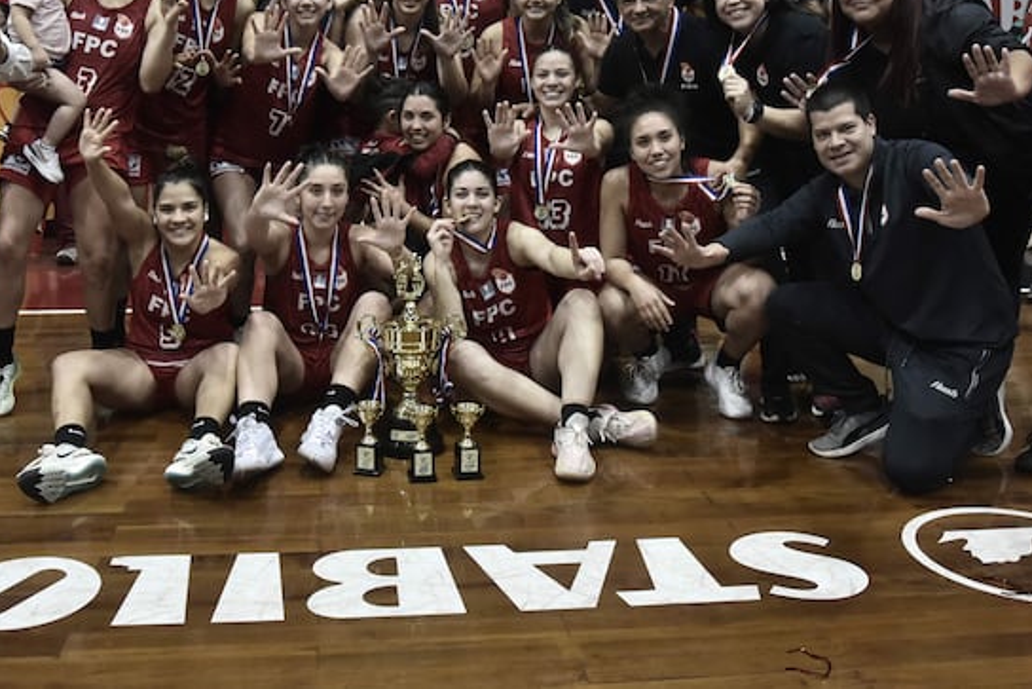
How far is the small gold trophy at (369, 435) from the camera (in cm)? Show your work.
Edges: (372, 399), (368, 476)
Physical span ~ 24.4 cm
Apparent span = sqrt((372 - 368)**2 + (476 - 399)**2) = 77 px
Focal length ~ 1100 px
Depth = focal length * physical span / apparent span = 1100 * 24.4 / 77 = 348.6 cm
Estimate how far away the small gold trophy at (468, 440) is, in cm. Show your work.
Edges: (468, 401), (468, 479)
Physical span ~ 24.5 cm
Apparent span = 479 - 401 = 78 px
Depth = focal length * physical span / apparent span = 1100 * 24.5 / 78 = 345.5 cm
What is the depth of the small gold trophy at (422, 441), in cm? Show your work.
Edges: (423, 402), (422, 481)
Physical span ~ 25.1 cm
Apparent span = sqrt((423 - 422)**2 + (481 - 402)**2) = 79 px
Depth = focal length * physical span / apparent span = 1100 * 25.1 / 79 = 349.5 cm
